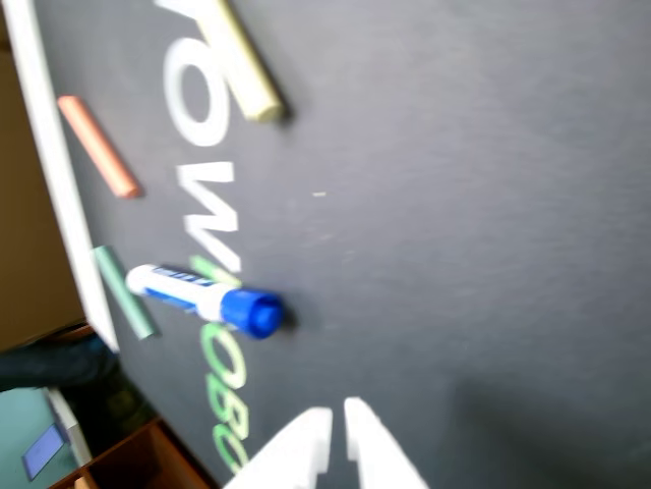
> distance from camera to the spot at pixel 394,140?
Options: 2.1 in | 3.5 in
3.5 in
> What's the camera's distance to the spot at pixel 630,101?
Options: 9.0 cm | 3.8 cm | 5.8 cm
5.8 cm
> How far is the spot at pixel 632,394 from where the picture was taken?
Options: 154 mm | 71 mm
71 mm
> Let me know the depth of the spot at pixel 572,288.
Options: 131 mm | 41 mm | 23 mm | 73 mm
73 mm
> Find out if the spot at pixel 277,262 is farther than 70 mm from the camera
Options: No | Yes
Yes
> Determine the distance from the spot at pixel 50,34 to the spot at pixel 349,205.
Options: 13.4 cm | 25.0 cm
25.0 cm
